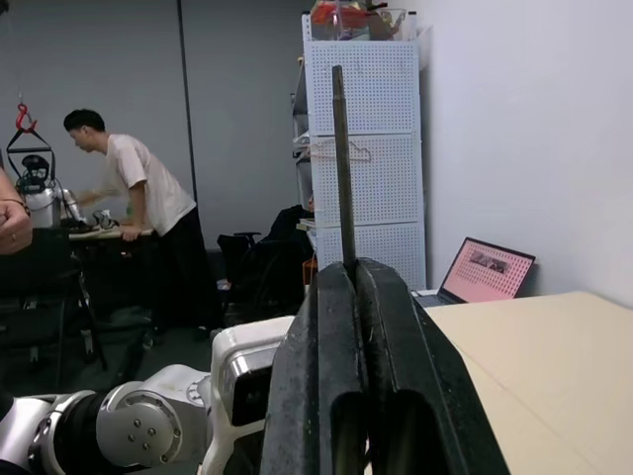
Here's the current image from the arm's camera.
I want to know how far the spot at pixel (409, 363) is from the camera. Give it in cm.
6.2 cm, roughly.

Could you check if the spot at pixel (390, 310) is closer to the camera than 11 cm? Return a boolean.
True

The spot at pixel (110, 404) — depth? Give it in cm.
Estimated at 26.2 cm.

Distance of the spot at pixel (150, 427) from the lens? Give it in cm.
It's roughly 25.7 cm from the lens.

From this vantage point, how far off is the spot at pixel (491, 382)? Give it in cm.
I'd say 51.3 cm.

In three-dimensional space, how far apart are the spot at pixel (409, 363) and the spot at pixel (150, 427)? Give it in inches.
Straight line: 10.0 in.

